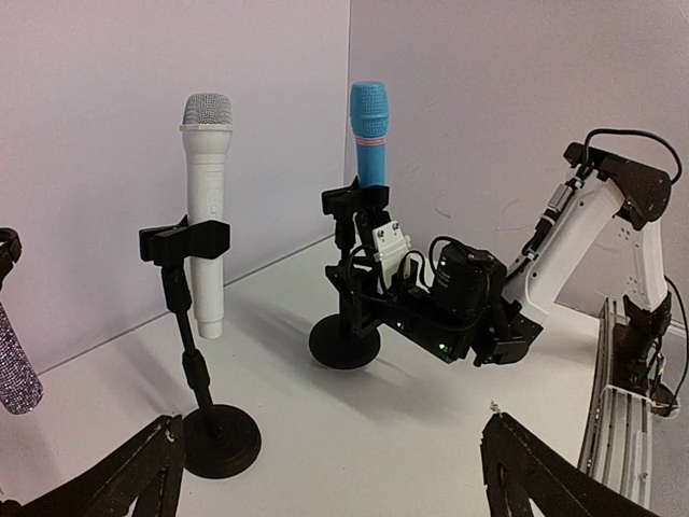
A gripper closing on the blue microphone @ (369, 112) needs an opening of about 4 cm.
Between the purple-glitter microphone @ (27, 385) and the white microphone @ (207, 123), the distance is 25 cm.
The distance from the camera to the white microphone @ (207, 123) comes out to 28 cm.
